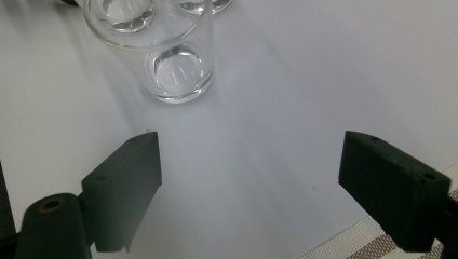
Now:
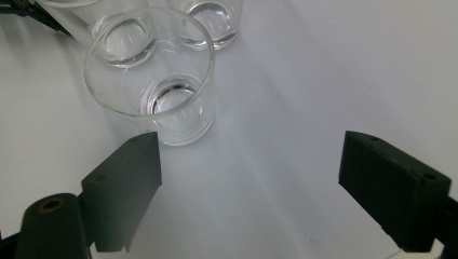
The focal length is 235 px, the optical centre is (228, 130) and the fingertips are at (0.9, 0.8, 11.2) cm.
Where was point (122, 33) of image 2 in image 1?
[121, 1]
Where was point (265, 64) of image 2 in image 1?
[262, 25]
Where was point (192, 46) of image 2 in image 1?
[191, 12]
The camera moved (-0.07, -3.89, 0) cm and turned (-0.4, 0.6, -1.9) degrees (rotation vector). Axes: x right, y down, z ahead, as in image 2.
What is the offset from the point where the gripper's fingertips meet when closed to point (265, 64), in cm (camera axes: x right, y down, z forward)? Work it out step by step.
Same point in image 1: (262, 25)
Lens distortion: small
Corrected for the turn = (262, 25) rotated by (0.4, -0.6, 1.9) degrees = (263, 24)
Shift in y = 24 - 64 = -40 px
Pixels from centre = 24 - 130 = -106 px
Depth = (focal length * move down - pixels from centre * move ahead) / shift = (235 * (-3.89) - (-106) * 0) / (-40) = (-914.15 - 0) / (-40) = -914.15 / (-40) = 22.9 cm
Right of the camera = (x - centre x) * depth / focal length = (265 - 228) * 22.9 / 235 = 3.6 cm
Down from the camera = (y - centre y) * depth / focal length = (64 - 130) * 22.9 / 235 = -6.4 cm
From the fingertips = (right, down, depth) - fingertips = (3.6, -6.4, 22.9) - (0.9, 0.8, 11.2) = (2.7, -7.2, 11.7) cm
Between the fingers? no
